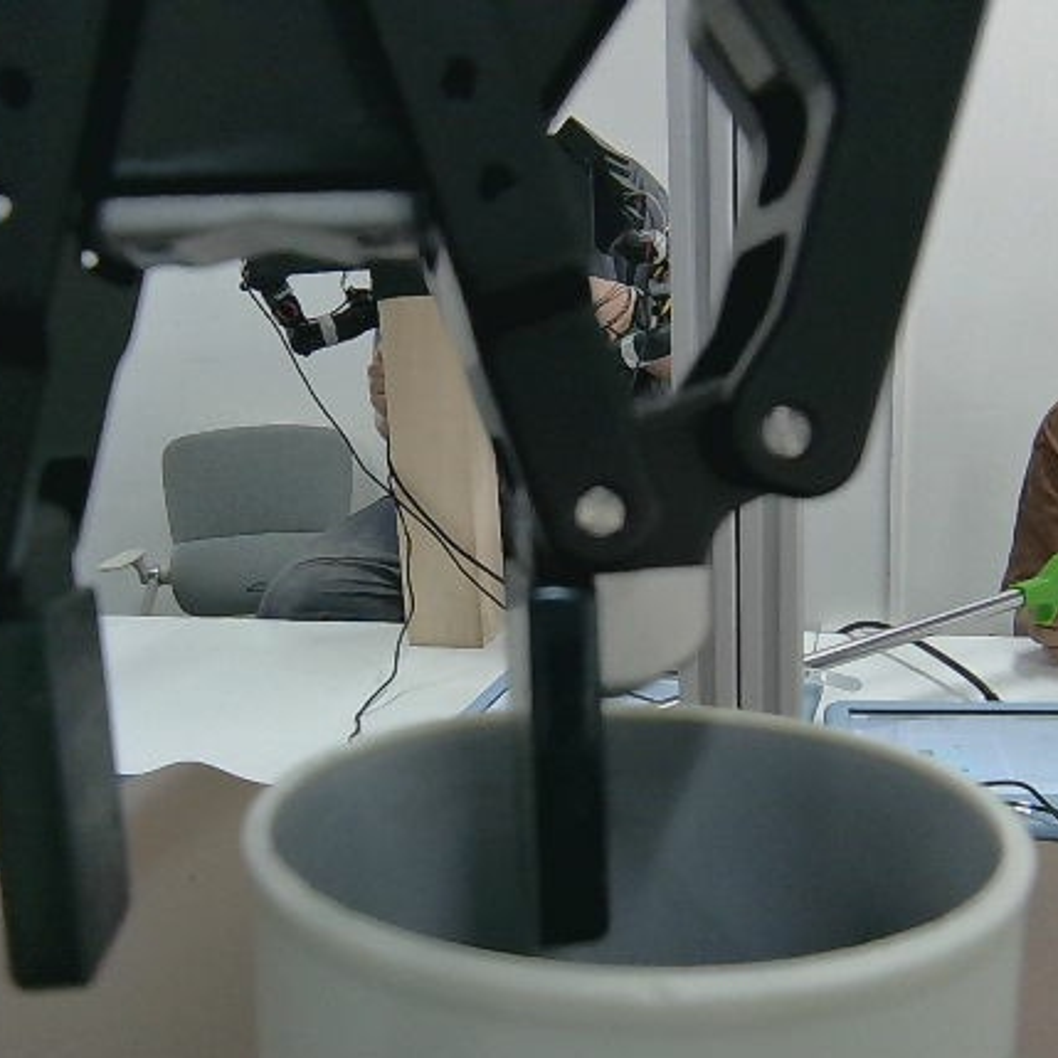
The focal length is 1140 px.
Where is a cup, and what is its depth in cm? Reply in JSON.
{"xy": [787, 1009], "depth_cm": 9.4}
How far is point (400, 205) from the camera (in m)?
0.104
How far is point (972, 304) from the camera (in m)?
2.275
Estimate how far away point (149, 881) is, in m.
0.597
